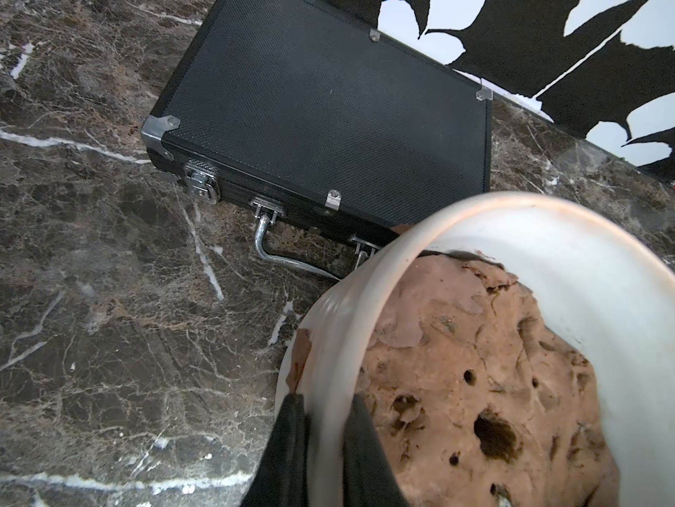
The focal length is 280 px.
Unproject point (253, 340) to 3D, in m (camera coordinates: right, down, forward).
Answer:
(-0.071, 0.068, 0.235)

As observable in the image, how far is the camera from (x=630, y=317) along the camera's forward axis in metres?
0.144

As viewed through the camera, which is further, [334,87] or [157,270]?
[334,87]

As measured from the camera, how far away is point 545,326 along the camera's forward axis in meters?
0.163

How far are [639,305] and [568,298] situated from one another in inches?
0.99

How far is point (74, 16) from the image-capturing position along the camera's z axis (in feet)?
0.840

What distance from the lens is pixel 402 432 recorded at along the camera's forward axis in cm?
12.4

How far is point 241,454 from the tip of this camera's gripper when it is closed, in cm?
16.4

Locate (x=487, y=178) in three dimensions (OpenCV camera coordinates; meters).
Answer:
(0.148, -0.070, 0.286)

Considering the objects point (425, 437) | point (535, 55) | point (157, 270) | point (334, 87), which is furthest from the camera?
point (535, 55)

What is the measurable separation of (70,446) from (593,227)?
0.322 m

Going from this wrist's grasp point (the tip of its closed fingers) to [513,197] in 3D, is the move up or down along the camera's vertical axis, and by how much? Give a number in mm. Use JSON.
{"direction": "up", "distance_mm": 70}

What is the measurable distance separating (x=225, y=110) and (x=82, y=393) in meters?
0.218

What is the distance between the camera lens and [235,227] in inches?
10.03

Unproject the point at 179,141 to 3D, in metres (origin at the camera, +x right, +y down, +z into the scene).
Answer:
(-0.115, -0.076, 0.198)

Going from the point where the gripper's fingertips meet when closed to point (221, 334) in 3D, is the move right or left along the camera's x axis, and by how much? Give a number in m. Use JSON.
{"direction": "left", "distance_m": 0.090}

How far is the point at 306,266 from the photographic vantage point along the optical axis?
263 mm

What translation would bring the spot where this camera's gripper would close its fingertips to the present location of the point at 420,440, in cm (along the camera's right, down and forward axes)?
(3.9, 2.6, 2.7)

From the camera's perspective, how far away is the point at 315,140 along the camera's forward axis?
23.5cm

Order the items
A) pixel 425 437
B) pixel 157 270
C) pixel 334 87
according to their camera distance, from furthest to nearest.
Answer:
pixel 334 87, pixel 157 270, pixel 425 437

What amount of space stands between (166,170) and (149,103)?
83 mm

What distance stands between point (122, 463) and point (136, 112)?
26.8cm

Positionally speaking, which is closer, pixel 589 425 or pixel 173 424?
pixel 589 425

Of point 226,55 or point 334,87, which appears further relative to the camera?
point 334,87

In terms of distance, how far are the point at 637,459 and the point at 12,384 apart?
1.193 feet

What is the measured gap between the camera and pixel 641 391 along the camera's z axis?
147 mm

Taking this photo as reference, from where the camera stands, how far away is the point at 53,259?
20.4 cm
